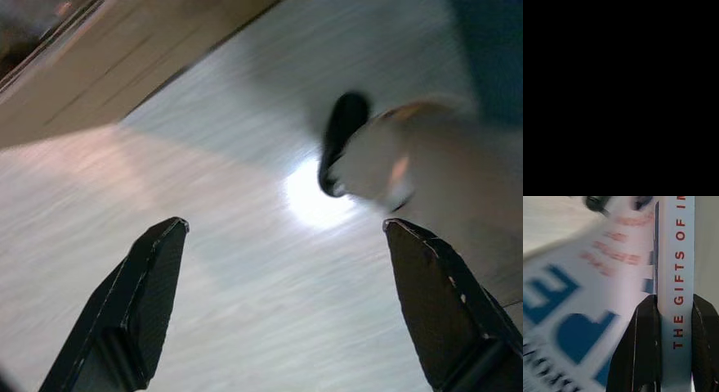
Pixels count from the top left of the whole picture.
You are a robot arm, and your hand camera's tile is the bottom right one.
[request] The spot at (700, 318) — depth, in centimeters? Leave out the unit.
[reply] 7.7
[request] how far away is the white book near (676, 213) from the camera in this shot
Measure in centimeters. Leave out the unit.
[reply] 7.8
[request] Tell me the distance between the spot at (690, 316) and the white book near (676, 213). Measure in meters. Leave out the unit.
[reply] 0.032
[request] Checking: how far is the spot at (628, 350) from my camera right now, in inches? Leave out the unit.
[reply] 2.9
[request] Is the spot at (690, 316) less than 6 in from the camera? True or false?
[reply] true
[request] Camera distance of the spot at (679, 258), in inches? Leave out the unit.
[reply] 3.1
